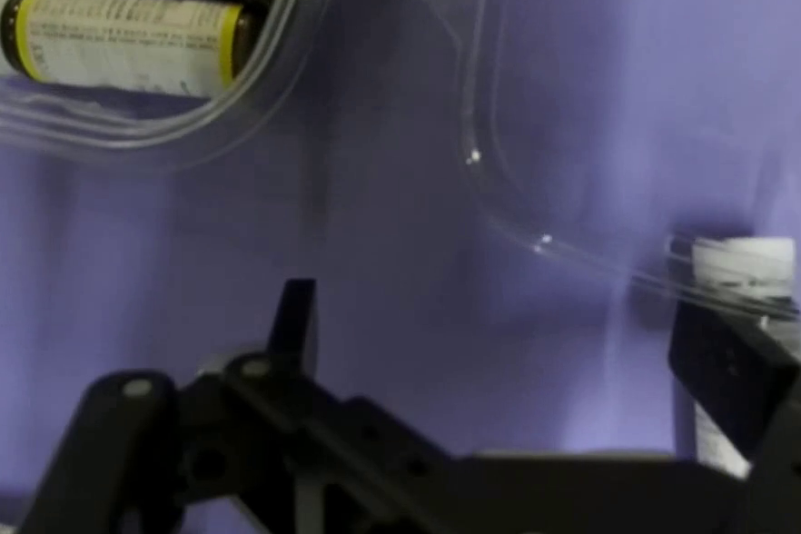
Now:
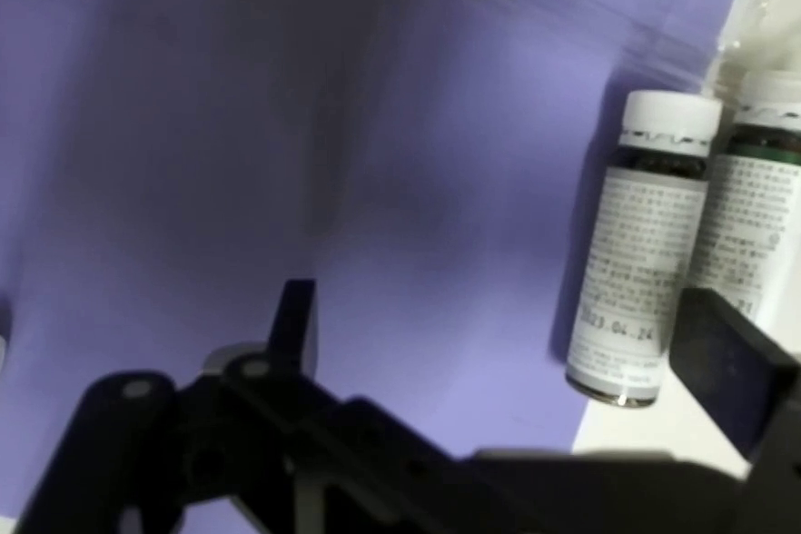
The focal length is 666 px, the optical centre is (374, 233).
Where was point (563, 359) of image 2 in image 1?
hidden
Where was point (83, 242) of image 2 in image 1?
hidden
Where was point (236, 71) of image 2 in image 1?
[378, 285]
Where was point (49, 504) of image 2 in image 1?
on the gripper
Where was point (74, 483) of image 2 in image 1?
on the gripper
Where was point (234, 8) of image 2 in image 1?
[368, 231]
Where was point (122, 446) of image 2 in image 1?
on the gripper
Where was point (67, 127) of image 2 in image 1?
hidden
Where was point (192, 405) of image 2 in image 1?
on the gripper
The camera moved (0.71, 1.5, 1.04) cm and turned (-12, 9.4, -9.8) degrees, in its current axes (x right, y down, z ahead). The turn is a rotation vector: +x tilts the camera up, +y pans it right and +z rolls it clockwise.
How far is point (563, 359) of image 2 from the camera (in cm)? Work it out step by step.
Match in image 1: hidden, so can't triangulate
Depth ≈ 19.0 cm
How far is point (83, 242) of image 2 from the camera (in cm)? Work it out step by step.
Match in image 1: hidden, so can't triangulate
Depth ≈ 17.2 cm
